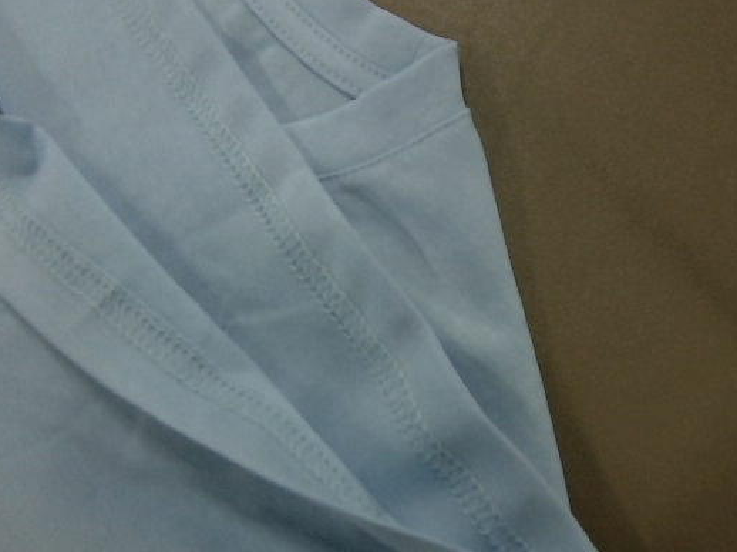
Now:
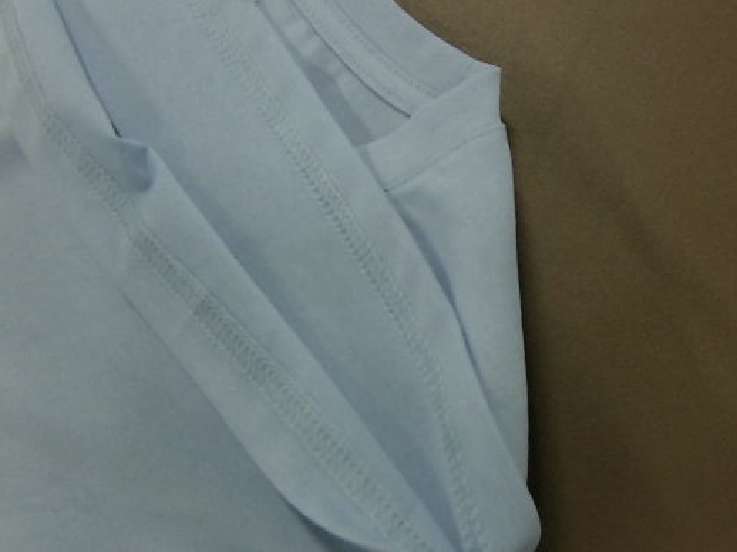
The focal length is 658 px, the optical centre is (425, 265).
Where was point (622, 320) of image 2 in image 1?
[593, 332]
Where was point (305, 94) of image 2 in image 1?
[226, 68]
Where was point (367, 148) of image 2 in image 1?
[297, 127]
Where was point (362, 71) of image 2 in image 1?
[293, 42]
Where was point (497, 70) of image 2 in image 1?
[453, 45]
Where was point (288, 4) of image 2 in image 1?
out of view
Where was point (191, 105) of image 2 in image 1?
[93, 80]
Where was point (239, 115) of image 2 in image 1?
[149, 92]
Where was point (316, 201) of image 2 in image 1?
[237, 192]
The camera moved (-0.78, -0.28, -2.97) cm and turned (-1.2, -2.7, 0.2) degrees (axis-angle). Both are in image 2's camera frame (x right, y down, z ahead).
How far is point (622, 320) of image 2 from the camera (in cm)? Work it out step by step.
Same point in image 1: (593, 332)
Lens distortion: small
Without the rotation = (593, 332) rotated by (1.2, 2.7, -0.2) degrees = (626, 318)
Shift in x = 626 - 622 = 4 px, too small to triangulate
Estimated depth ≈ 18.9 cm
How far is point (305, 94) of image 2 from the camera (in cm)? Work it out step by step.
Same point in image 1: (226, 68)
Lens distortion: small
Without the rotation = (226, 68) rotated by (1.2, 2.7, -0.2) degrees = (258, 56)
Shift in x = 258 - 305 = -47 px
Pixels from centre = 258 - 425 = -167 px
Depth = (focal length · move right - pixels from centre · move ahead) / shift = (658 · (-0.78) - (-167) · (-2.97)) / (-47) = (-513.24 - 495.99) / (-47) = -1009.23 / (-47) = 21.5 cm
